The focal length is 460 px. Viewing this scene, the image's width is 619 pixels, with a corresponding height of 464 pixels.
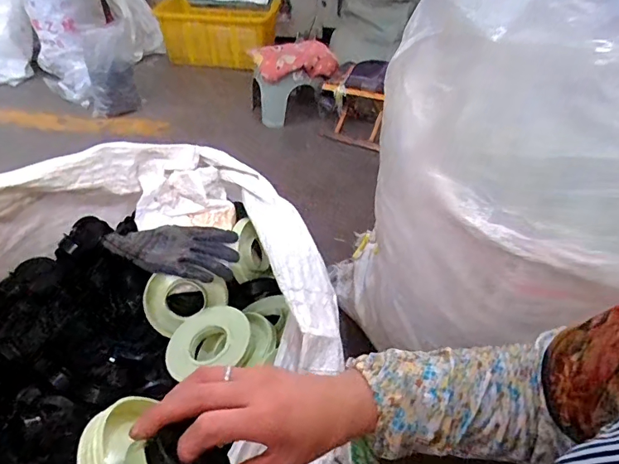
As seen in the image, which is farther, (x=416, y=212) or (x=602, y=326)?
(x=416, y=212)

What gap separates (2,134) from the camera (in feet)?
7.953

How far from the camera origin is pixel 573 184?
1.468ft

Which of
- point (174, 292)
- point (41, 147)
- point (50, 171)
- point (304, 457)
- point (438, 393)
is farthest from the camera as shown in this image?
point (41, 147)

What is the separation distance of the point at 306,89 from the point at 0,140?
1.612 metres

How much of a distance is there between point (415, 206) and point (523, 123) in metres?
0.202

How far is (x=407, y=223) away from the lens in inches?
27.47

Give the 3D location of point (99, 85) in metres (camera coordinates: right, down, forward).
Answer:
(-1.054, -0.736, 2.347)

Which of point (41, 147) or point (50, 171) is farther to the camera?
point (41, 147)

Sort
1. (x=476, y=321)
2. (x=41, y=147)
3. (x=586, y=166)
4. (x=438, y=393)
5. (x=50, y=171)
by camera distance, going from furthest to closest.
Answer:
(x=41, y=147) → (x=50, y=171) → (x=476, y=321) → (x=586, y=166) → (x=438, y=393)

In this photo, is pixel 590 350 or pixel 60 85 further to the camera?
pixel 60 85

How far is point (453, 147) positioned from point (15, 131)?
2570 millimetres

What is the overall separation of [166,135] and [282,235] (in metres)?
1.830

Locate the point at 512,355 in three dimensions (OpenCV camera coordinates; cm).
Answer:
(18.2, 11.0, 41.2)

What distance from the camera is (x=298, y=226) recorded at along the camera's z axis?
2.488 feet

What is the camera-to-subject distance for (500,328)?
582 mm

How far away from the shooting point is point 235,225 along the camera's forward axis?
80.4cm

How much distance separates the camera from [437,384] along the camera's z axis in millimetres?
379

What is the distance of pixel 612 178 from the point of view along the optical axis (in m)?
0.414

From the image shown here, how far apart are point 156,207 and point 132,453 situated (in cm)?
57.5

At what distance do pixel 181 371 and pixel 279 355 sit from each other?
150 mm

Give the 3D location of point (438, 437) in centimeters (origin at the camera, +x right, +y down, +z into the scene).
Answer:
(10.5, 16.6, 37.3)

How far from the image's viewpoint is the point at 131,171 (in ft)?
2.649
